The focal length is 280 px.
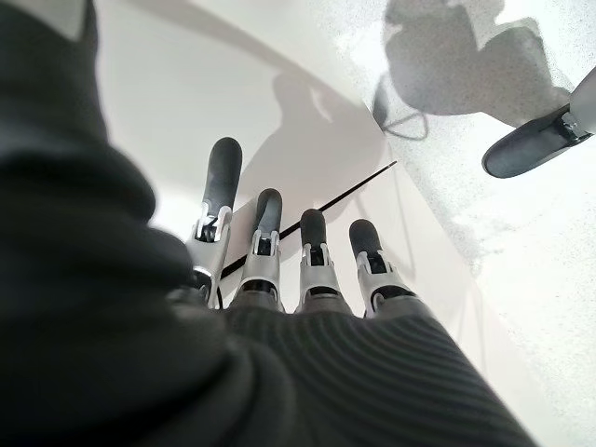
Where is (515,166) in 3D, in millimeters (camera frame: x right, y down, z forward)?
(356, -88, 403)

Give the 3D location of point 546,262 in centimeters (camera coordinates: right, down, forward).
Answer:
(43.2, 5.7, 43.2)

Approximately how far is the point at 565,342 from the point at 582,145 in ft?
1.031

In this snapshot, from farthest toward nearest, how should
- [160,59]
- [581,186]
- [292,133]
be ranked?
[581,186] > [292,133] > [160,59]

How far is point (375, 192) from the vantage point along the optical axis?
0.310 m

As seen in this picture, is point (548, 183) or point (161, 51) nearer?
point (161, 51)

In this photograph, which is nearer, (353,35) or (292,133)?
(292,133)

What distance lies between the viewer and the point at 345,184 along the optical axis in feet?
0.866

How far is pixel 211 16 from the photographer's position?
0.224 metres

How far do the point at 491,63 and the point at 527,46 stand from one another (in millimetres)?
46

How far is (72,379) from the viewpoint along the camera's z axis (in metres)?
0.041

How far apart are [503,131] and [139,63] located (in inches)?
20.02

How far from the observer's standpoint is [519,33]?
0.383 meters

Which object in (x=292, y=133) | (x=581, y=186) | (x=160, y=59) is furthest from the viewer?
(x=581, y=186)

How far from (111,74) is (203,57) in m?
0.081

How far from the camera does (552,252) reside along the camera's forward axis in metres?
0.425

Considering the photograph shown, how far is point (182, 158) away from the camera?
14.0 cm

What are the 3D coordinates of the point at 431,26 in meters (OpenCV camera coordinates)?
(0.251, -0.316, 0.433)

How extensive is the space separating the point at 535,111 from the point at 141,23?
516 millimetres

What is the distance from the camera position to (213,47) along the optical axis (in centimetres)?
20.6

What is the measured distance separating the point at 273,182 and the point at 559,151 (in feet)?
1.432

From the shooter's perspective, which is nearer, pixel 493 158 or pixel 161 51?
pixel 161 51

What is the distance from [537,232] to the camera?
1.405ft
